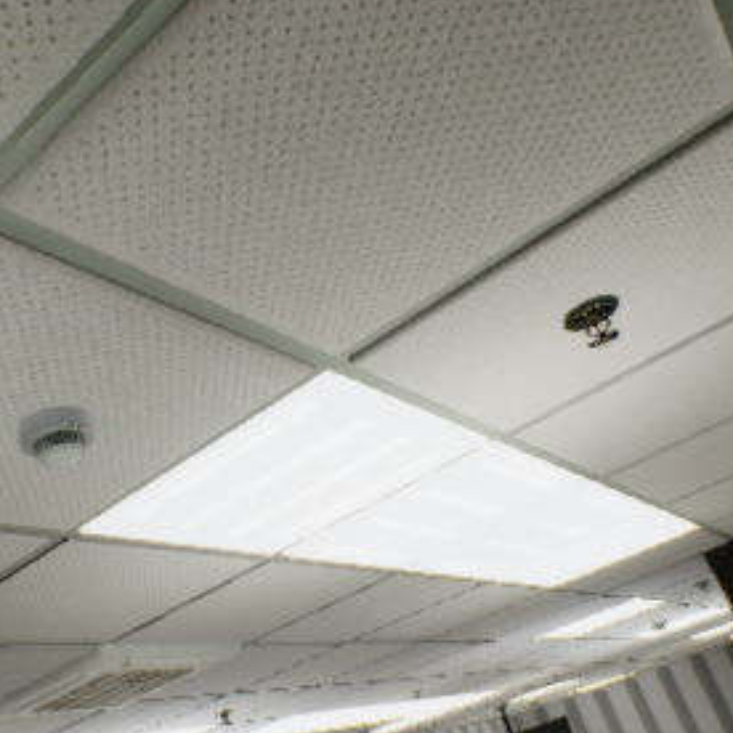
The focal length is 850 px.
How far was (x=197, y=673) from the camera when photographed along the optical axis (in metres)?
4.67

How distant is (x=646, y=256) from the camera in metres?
2.10

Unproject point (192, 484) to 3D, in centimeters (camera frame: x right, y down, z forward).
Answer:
(-51, 34, 237)

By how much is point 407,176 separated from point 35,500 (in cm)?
130

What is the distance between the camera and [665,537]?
5.31 metres

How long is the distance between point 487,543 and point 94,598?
1.90 metres

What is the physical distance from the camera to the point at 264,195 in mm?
1441

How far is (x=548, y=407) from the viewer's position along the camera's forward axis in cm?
276

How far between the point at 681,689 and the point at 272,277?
701 inches

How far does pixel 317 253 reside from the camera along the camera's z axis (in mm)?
1636

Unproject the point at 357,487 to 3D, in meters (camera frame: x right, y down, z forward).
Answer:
(-0.05, 0.41, 2.83)

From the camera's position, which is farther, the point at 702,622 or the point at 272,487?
the point at 702,622

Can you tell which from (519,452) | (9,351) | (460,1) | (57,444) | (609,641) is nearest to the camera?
(460,1)

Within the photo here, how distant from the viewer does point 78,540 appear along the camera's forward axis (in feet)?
8.05

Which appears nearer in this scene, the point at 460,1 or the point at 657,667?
the point at 460,1

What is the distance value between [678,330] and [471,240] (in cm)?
103

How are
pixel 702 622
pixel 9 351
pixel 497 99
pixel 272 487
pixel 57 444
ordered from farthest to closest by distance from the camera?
pixel 702 622, pixel 272 487, pixel 57 444, pixel 9 351, pixel 497 99

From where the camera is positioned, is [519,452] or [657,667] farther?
[657,667]

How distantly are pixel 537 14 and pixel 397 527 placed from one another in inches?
92.9

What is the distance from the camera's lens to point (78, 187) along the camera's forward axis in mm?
1271

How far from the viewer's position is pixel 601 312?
2.23 metres

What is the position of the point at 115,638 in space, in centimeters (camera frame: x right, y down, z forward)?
(-112, 121, 357)

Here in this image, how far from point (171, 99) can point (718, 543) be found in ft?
18.9
